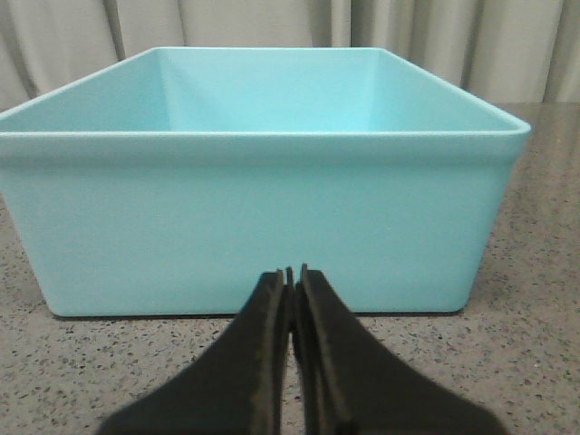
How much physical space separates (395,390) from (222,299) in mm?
171

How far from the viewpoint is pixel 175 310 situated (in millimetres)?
230

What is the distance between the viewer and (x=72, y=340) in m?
0.220

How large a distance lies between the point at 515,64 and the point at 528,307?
21.25 inches

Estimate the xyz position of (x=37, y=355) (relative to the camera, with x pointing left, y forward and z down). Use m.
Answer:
(0.119, 0.210, 0.074)

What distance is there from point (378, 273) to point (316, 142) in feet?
0.254

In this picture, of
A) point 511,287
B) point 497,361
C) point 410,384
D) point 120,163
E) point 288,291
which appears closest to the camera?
point 410,384

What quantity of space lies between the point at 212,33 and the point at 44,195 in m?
0.500

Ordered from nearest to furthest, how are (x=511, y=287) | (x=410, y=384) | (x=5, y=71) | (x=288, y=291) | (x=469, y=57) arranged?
(x=410, y=384), (x=288, y=291), (x=511, y=287), (x=5, y=71), (x=469, y=57)

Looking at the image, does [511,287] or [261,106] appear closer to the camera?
[511,287]

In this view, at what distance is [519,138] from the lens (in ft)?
0.616

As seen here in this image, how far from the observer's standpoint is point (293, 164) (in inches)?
7.48

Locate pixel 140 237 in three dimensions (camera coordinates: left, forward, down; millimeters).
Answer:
(70, 207, 19)

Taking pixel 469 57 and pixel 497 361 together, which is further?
pixel 469 57

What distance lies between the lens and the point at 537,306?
0.805 feet

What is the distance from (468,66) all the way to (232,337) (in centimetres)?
71.6

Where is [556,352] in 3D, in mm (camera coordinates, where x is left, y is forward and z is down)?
(-127, 214, 74)

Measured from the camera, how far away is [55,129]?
0.253 meters

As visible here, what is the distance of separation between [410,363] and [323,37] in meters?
0.542

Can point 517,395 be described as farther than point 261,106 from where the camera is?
No

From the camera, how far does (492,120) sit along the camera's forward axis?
0.731 feet

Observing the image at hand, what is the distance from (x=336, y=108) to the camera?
1.619ft

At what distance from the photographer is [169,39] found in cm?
61.6
